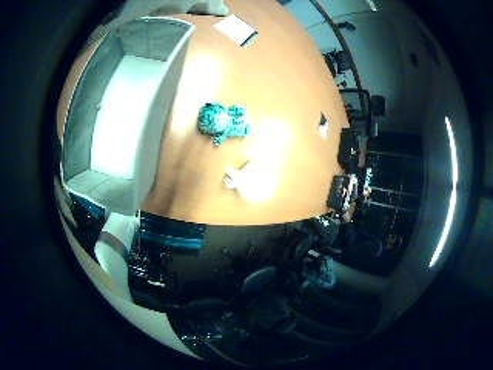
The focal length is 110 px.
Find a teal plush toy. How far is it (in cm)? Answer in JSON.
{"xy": [221, 121], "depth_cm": 26.5}
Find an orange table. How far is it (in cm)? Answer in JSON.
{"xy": [293, 114], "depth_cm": 53.9}
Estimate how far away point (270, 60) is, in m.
0.41
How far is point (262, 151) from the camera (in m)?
0.44
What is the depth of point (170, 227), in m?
0.28
